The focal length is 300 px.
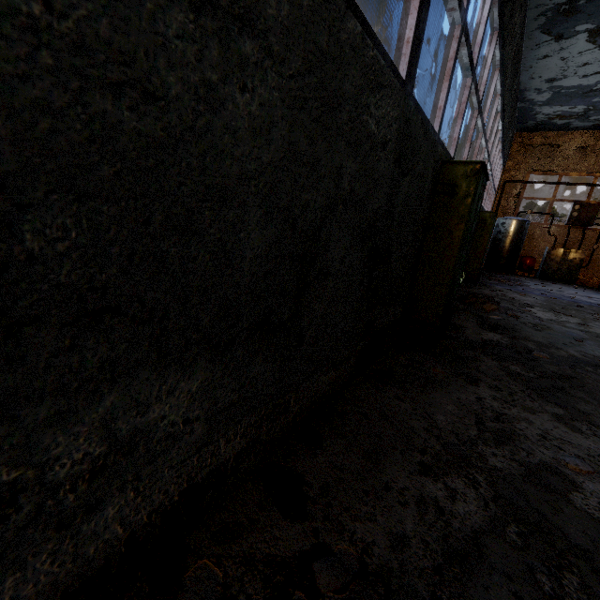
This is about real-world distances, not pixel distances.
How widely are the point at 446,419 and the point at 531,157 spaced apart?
18.0 metres

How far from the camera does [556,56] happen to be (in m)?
8.74

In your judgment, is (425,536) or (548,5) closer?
(425,536)

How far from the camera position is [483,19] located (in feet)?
13.5

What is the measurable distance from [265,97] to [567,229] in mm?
19057

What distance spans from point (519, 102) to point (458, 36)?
12.2m

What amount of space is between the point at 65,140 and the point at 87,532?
1.24 meters

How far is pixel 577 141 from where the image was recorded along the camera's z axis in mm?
13977

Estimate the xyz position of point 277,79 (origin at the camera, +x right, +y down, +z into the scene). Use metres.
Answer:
(-0.09, -0.90, 1.22)

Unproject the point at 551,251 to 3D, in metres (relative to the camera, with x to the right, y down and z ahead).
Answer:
(12.04, -2.31, 14.35)

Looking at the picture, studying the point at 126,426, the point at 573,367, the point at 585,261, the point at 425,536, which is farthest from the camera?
the point at 585,261

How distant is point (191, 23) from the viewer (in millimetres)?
891

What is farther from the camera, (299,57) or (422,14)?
(422,14)

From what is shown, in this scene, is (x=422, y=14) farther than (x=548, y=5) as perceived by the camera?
No

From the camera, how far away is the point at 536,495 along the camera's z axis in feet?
6.58

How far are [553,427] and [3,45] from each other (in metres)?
4.04

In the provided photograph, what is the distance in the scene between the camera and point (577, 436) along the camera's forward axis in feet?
8.86

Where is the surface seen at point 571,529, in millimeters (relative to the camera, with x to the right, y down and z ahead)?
(1626, 1373, 1797)

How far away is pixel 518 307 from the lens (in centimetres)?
778

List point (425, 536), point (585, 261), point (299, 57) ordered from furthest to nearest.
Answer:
1. point (585, 261)
2. point (425, 536)
3. point (299, 57)

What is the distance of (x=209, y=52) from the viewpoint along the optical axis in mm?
958

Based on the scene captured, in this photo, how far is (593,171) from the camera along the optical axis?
13.9m

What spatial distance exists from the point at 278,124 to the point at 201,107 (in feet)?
1.34
